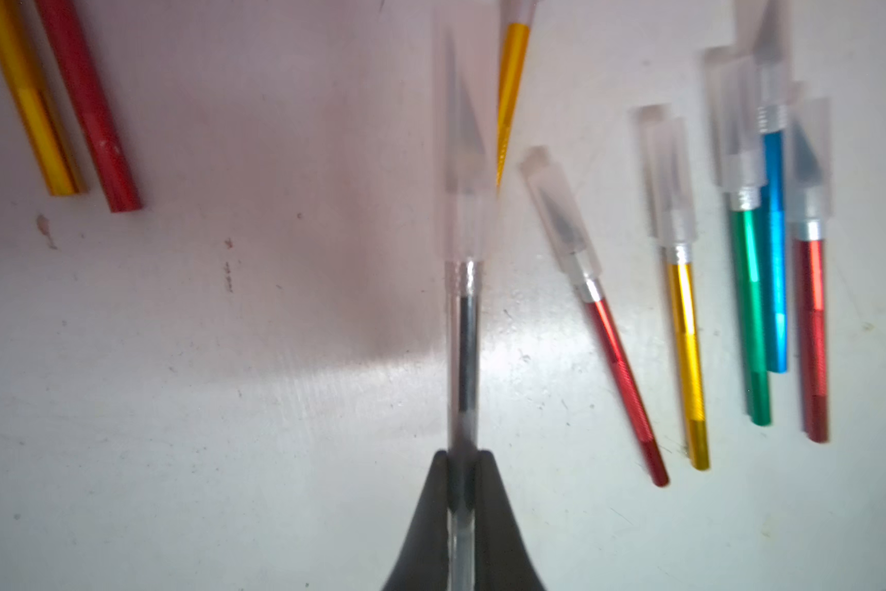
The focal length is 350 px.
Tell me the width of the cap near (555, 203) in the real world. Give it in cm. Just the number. 1.3
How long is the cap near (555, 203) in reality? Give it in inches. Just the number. 1.9
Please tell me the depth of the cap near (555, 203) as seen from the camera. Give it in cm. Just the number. 12.4
